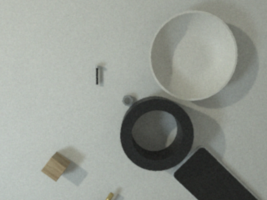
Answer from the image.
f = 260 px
Q1. i need the depth for the bowl at pixel <193, 55>
A1. 42.1 centimeters

Q2. For this image, determine the depth of the spot at <210, 90>.
A2. 40.5 centimeters

Q3. I want to know how far the phone at pixel <216, 189> is from the camera.
A3. 44.0 centimeters

Q4. How far is the bowl at pixel <193, 55> located from the nut at pixel <127, 104>?
A4. 13.0 centimeters

Q5. Distance, the phone at pixel <216, 189> to the bolt at pixel <96, 72>?
A5. 27.8 centimeters

Q6. Could you estimate how far the nut at pixel <127, 104> is from the camera?
A6. 42.4 centimeters

Q7. In this picture, how far from the camera is the cube at pixel <56, 166>?
A7. 41.2 centimeters

